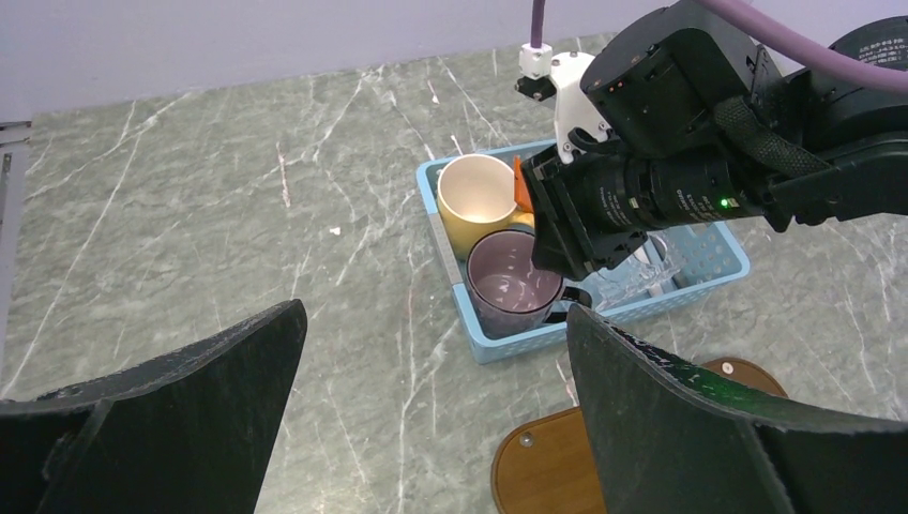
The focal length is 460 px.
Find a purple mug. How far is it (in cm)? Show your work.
Pixel: (515, 289)
Edge pixels: (512, 229), (538, 325)
Apparent size = √((538 - 512)² + (325 - 229)²) = 99 px
Actual size ≈ 9.5 cm
Distance from the camera = focal length × actual size / apparent size = 460 × 9.5 / 99 = 44.1 cm
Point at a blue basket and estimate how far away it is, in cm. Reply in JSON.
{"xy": [716, 262], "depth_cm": 48.6}
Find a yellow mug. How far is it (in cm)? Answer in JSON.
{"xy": [478, 206], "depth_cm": 46.0}
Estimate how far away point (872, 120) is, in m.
0.184
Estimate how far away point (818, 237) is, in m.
0.594
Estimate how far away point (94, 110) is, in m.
0.582
